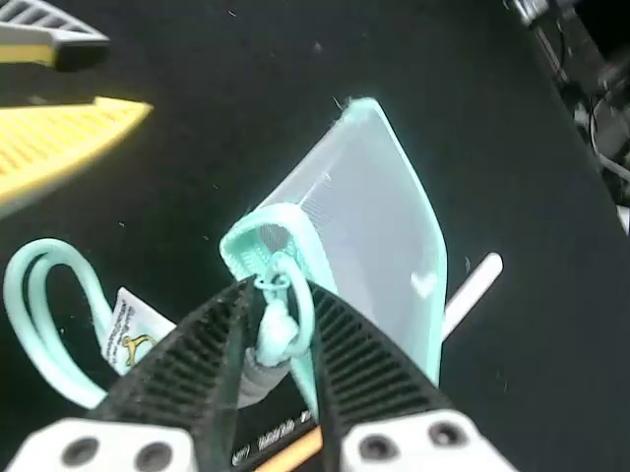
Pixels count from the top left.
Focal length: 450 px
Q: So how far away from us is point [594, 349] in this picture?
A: I'd say 39 centimetres.
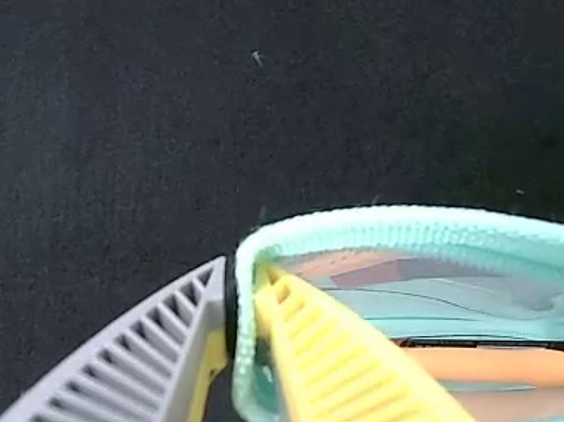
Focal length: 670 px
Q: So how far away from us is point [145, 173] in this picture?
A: I'd say 29 centimetres.
